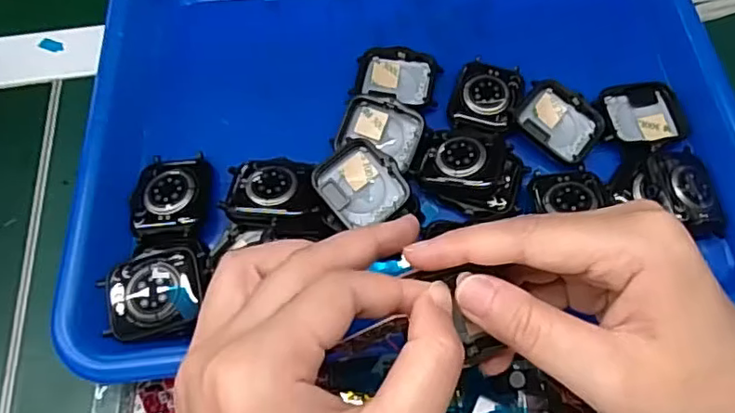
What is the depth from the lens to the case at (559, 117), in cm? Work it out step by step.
Edges: (526, 95), (592, 146)
True span across the line of sight ≈ 4.4 cm
Span in pixels = √((592 - 526)² + (146 - 95)²) = 83 px
Focal length ≈ 590 px
Distance from the camera = focal length × true span / span in pixels = 590 × 4.4 / 83 = 31.3 cm
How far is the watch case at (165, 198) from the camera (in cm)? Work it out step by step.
Edges: (173, 160), (173, 238)
True span across the line of sight ≈ 3.9 cm
Span in pixels = 238 - 160 = 78 px
Distance from the camera = focal length × true span / span in pixels = 590 × 3.9 / 78 = 29.5 cm
